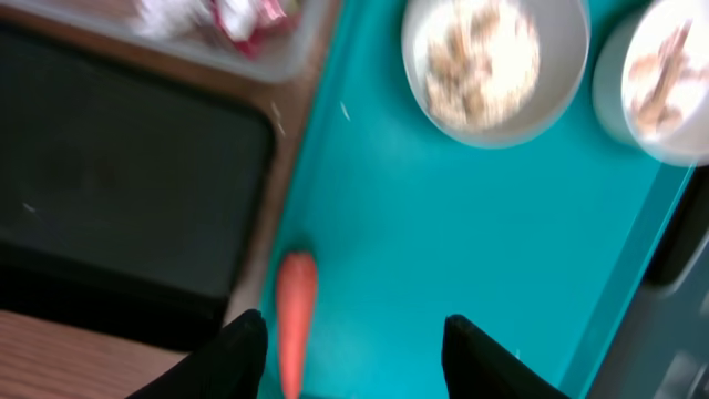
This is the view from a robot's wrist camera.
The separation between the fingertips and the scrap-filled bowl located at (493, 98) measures 9 in.
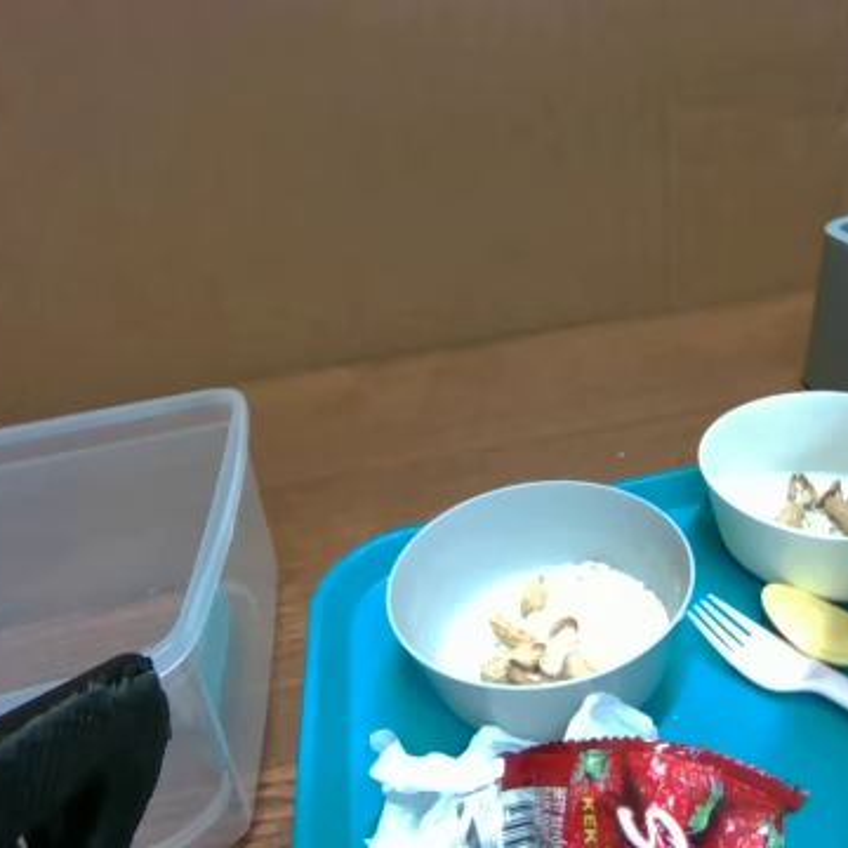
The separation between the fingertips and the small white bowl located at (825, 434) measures 13 in.
